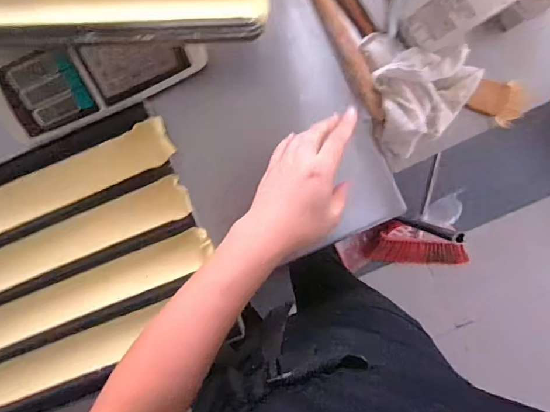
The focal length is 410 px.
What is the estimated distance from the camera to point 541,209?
130.8cm

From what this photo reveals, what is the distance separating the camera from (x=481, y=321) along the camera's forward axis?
4.829 feet

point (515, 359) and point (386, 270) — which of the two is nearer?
point (515, 359)

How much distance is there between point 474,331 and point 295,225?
126.8cm

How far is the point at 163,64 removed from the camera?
1.943 ft

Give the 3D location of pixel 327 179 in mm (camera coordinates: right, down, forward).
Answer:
(52, -29, 456)

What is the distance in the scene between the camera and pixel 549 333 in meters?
1.33

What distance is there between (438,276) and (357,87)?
1.08 metres

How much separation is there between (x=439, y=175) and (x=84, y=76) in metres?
1.14

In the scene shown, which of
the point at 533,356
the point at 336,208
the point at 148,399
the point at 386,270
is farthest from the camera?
the point at 386,270

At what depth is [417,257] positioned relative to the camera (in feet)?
4.95

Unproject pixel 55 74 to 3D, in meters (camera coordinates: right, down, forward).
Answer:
(-0.323, -0.194, 0.563)

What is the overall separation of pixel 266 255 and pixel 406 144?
1.109 ft

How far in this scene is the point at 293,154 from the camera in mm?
486

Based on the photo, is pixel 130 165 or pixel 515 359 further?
pixel 515 359

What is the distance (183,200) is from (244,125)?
15.9 centimetres

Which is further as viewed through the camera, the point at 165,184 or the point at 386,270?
the point at 386,270

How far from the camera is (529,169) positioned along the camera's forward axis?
1286 mm

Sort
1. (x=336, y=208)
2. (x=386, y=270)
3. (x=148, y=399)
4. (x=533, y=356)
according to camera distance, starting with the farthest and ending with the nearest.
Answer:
(x=386, y=270) > (x=533, y=356) > (x=336, y=208) > (x=148, y=399)

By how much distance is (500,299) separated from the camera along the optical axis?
142.9 cm

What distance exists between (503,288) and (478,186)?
0.33 meters

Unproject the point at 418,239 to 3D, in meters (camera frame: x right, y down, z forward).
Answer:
(0.472, 0.110, 1.495)

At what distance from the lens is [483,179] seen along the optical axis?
4.462ft
